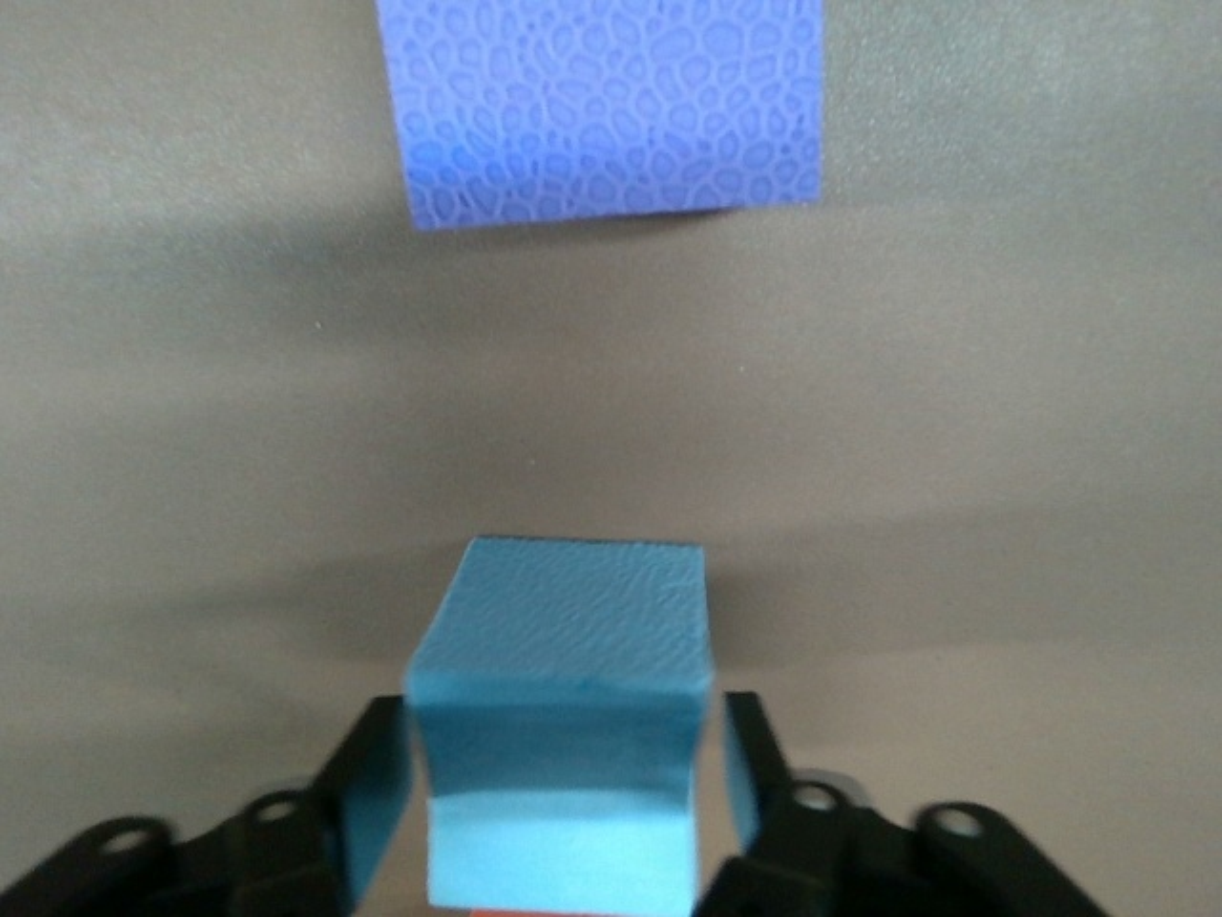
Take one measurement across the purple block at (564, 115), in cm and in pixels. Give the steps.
Actual span ≈ 5.6 cm
Edge pixels: (394, 115), (821, 115)
Span in pixels = 821 − 394 = 427 px
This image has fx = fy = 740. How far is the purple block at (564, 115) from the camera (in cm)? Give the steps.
Depth = focal length × actual span / span in pixels = 740 × 5.6 / 427 = 9.7 cm
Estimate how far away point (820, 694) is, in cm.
19.7
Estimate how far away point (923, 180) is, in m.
0.151
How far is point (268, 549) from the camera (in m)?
0.192
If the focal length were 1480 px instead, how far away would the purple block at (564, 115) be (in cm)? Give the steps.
Depth = focal length × actual span / span in pixels = 1480 × 5.6 / 427 = 19.4 cm
